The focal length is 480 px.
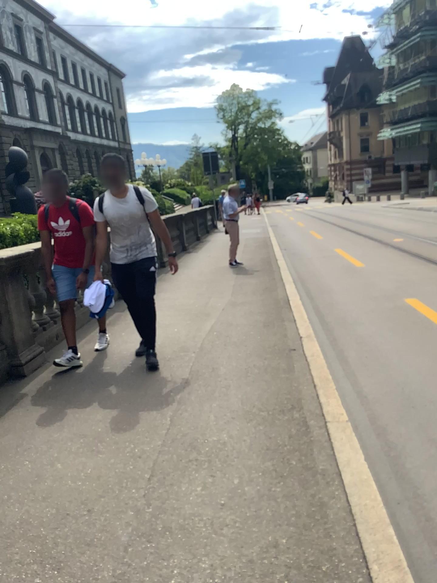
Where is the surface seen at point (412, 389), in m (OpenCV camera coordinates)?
(1.44, 0.77, 3.56)

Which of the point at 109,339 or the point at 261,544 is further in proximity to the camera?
the point at 109,339

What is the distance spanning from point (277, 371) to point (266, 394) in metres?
0.44

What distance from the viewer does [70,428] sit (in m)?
3.16

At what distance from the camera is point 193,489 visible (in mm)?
2420

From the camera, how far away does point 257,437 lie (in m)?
2.89

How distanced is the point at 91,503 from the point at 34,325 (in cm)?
234

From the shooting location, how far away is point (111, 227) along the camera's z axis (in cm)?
425

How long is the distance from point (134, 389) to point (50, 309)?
130 cm

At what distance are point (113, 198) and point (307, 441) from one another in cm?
261

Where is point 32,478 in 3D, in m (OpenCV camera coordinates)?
(-1.01, 1.05, 2.62)

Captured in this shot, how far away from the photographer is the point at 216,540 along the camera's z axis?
205cm

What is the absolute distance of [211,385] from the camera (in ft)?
12.3

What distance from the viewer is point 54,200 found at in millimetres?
4207

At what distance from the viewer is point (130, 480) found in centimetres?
254

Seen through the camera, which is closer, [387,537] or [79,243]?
[387,537]

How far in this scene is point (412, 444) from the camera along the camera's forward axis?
110 inches

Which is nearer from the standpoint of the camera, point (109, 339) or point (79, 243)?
point (79, 243)

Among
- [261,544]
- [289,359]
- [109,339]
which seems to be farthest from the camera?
[109,339]

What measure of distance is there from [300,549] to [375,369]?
233 centimetres

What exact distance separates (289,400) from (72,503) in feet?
5.19

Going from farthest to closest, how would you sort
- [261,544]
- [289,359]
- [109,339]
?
[109,339], [289,359], [261,544]

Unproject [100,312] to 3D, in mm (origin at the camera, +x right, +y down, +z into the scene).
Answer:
(-1032, 236, 4219)
